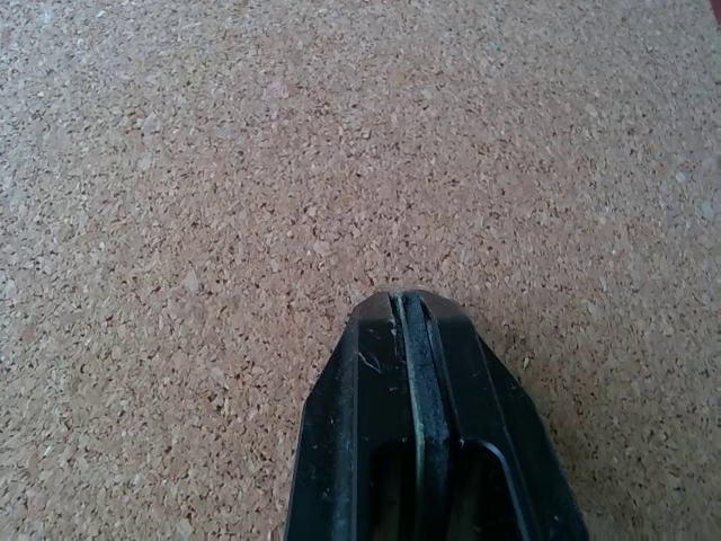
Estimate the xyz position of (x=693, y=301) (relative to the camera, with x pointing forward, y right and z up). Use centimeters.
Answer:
(10.8, 8.2, -0.7)

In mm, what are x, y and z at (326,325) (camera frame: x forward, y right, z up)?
(106, -8, -12)

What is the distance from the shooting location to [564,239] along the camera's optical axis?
0.373ft

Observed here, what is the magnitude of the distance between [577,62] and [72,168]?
0.494 ft

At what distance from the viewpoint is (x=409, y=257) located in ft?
0.366

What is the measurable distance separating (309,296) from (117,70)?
0.095 metres

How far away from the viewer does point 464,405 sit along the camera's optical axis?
0.201ft

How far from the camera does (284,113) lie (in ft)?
0.418

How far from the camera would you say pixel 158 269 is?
111mm

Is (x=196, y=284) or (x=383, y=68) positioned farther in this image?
(x=383, y=68)

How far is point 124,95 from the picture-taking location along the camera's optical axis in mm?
130

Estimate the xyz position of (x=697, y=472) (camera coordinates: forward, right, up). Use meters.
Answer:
(0.093, 0.072, -0.043)

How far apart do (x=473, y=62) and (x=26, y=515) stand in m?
0.161

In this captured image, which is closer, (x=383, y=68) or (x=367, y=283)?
(x=367, y=283)

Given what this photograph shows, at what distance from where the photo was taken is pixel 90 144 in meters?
0.124

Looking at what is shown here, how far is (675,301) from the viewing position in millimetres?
108

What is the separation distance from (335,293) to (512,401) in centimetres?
5.4

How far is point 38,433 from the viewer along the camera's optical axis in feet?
0.319

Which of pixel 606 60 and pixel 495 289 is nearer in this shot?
pixel 495 289

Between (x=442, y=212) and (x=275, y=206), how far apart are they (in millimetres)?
44

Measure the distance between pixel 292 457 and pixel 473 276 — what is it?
0.195ft
